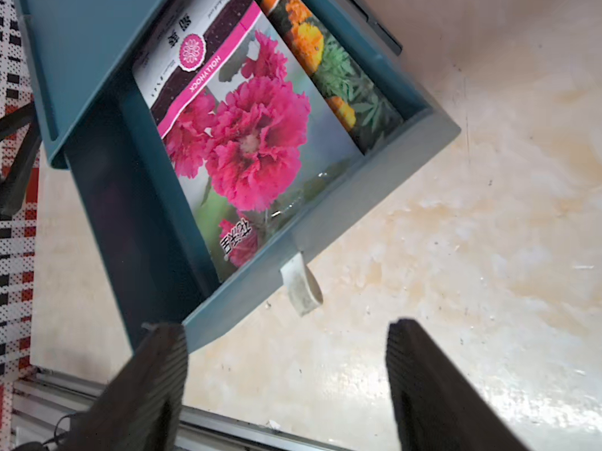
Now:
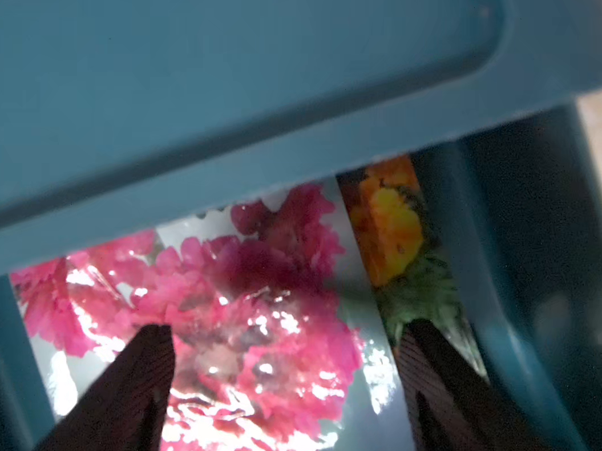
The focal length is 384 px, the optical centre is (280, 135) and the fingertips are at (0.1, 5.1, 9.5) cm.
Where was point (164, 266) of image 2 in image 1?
[221, 111]
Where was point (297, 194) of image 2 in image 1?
[262, 45]
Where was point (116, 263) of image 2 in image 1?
[203, 120]
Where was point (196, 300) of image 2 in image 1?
[236, 120]
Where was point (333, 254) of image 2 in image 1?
[284, 63]
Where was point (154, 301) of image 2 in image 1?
[219, 129]
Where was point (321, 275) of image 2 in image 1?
[282, 76]
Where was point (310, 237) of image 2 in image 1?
[272, 62]
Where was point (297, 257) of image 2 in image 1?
[269, 74]
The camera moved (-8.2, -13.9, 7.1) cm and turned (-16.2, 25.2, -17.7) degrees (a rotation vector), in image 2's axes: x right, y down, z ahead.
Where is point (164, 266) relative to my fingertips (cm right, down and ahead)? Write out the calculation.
In image 1: (221, 111)
Lens distortion: small
Without the rotation = (221, 111) rotated by (16.2, -25.2, 17.7) degrees = (45, -72)
Parallax in y = -72 - 266 = -338 px
Pixels from centre = -72 - 135 = -207 px
Depth = (focal length * move down - pixels from centre * move ahead) / parallax = (384 * (-13.9) - (-207) * 7.1) / (-338) = (-5337.6 - (-1469.7)) / (-338) = -3867.9 / (-338) = 11.4 cm
Right of the camera: about -3.4 cm
Down from the camera: about 3.7 cm
From the fingertips = (right, down, depth) - fingertips = (-3.4, 3.7, 11.4) - (0.1, 5.1, 9.5) = (-3.5, -1.4, 1.9) cm
Between the fingers? no
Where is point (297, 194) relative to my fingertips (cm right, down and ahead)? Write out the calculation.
In image 1: (262, 45)
Lens distortion: small
Without the rotation = (262, 45) rotated by (16.2, -25.2, 17.7) degrees = (122, -132)
Parallax in y = -132 - 194 = -326 px
Pixels from centre = -132 - 135 = -267 px
Depth = (focal length * move down - pixels from centre * move ahead) / parallax = (384 * (-13.9) - (-267) * 7.1) / (-326) = (-5337.6 - (-1895.7)) / (-326) = -3441.9 / (-326) = 10.6 cm
Right of the camera = (x - centre x) * depth / focal length = (297 - 280) * 10.6 / 384 = 0.5 cm
Down from the camera = (y - centre y) * depth / focal length = (194 - 135) * 10.6 / 384 = 1.6 cm
From the fingertips = (right, down, depth) - fingertips = (0.5, 1.6, 10.6) - (0.1, 5.1, 9.5) = (0.4, -3.5, 1.1) cm
Between the fingers? no
